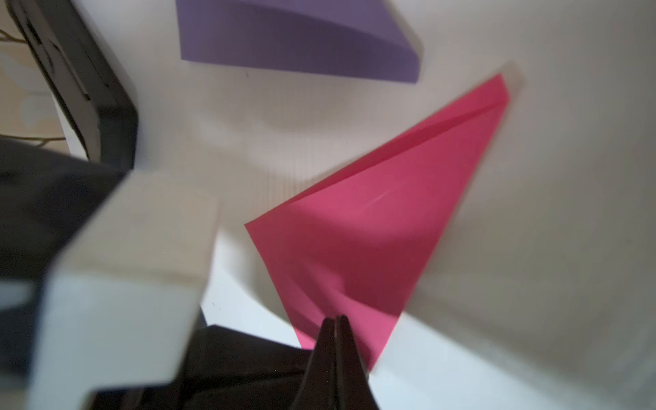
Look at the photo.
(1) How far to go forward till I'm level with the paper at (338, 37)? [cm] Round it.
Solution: Approximately 3cm.
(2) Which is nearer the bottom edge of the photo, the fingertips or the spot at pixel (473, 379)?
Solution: The spot at pixel (473, 379) is closer to the bottom edge than the fingertips.
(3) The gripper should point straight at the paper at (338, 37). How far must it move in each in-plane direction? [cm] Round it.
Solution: 0cm right and 10cm up in the gripper's frame.
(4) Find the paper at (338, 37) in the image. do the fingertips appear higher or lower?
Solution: The fingertips are lower in the image.
